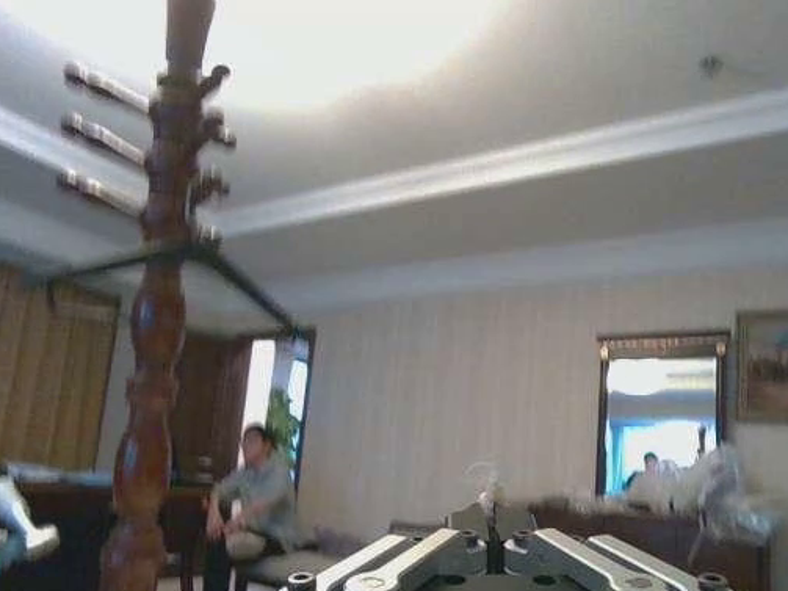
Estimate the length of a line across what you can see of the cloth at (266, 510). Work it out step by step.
True size ≈ 56.7 cm
Endpoints: (247, 468), (283, 548)
Apparent size = √((283 - 247)² + (548 - 468)²) = 88 px
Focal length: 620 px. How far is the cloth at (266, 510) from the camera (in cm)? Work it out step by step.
Depth = focal length × true size / apparent size = 620 × 56.7 / 88 = 399.5 cm
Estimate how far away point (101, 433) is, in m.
5.208
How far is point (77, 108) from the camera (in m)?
2.904
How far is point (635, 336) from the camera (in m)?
3.611
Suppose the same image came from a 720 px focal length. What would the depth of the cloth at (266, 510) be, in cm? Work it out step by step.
Depth = focal length × true size / apparent size = 720 × 56.7 / 88 = 463.9 cm
